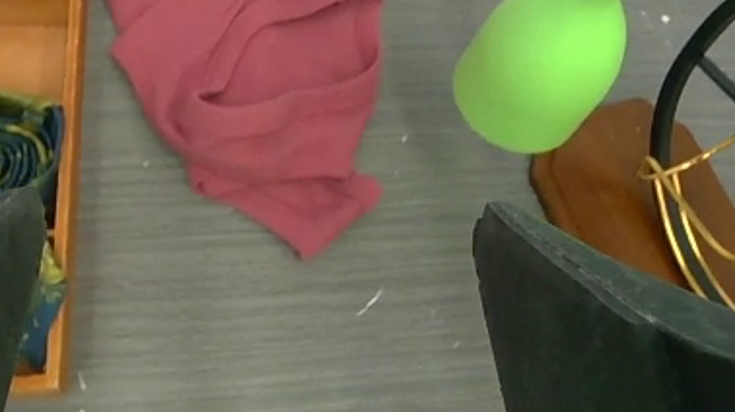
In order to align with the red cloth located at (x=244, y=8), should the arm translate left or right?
Left
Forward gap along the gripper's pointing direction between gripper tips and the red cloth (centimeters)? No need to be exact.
33 centimetres
